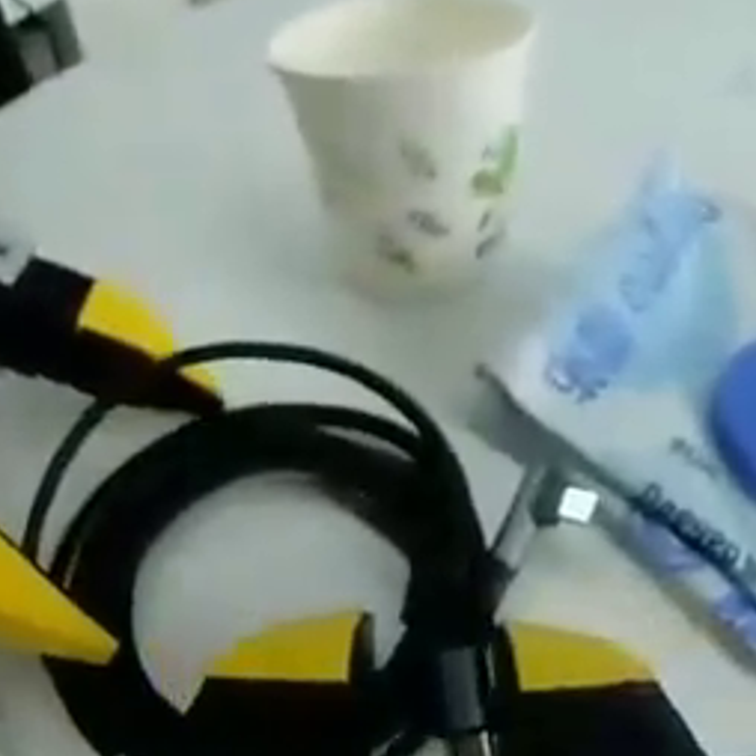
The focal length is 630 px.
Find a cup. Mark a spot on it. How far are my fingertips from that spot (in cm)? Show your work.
Where the fingertips would meet: pixel (476, 603), depth ≈ 12.8 cm
Cup: pixel (412, 135), depth ≈ 14.4 cm
Forward = object depth − fingertip depth = 14.4 − 12.8 = 1.6 cm
Right of the fingertips ≈ -1.4 cm
Down from the fingertips ≈ -10.5 cm
Straight-line distance = √(forward² + right² + down²) = √(1.6² + (-1.4)² + (-10.5)²) = 10.7 cm
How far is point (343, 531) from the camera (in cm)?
14.6
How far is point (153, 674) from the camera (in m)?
0.123
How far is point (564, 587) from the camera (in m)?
0.131
